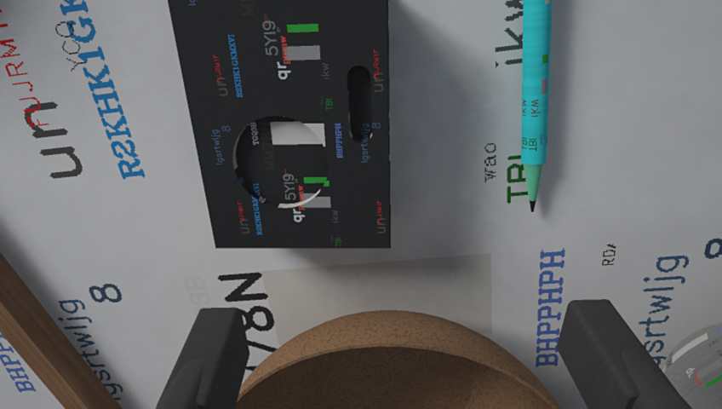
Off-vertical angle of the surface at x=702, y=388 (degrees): 15
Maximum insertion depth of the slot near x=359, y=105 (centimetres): 0.5
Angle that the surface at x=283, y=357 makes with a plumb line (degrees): 6
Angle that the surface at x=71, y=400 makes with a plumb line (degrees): 90
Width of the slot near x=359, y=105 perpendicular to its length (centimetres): 0.9
